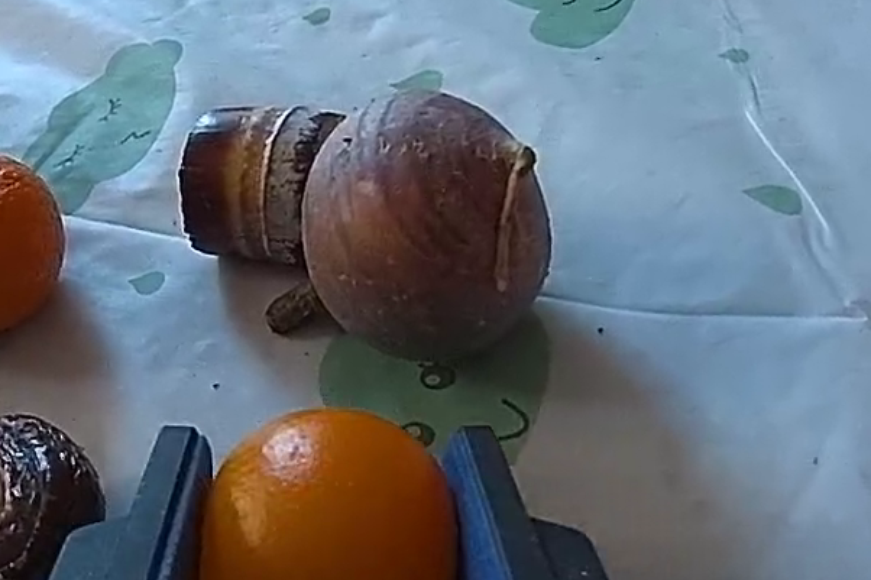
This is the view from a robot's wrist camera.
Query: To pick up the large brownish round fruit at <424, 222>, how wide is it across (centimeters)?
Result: 4.3 cm
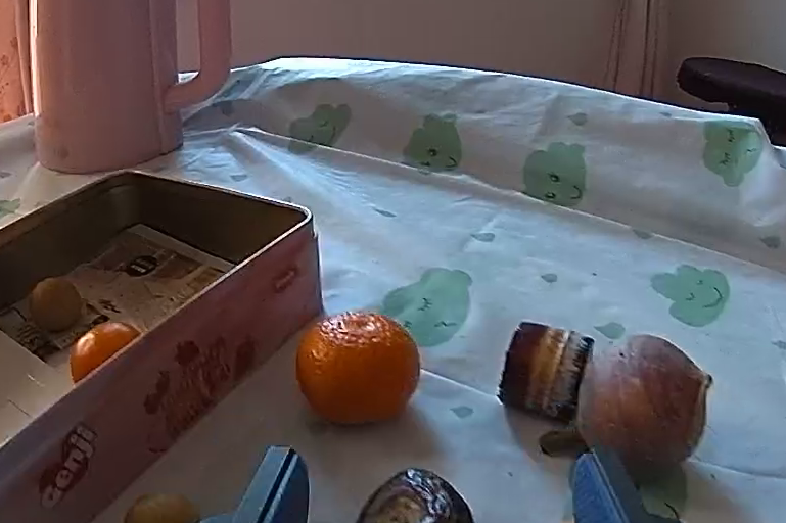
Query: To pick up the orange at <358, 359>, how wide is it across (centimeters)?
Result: 4.5 cm
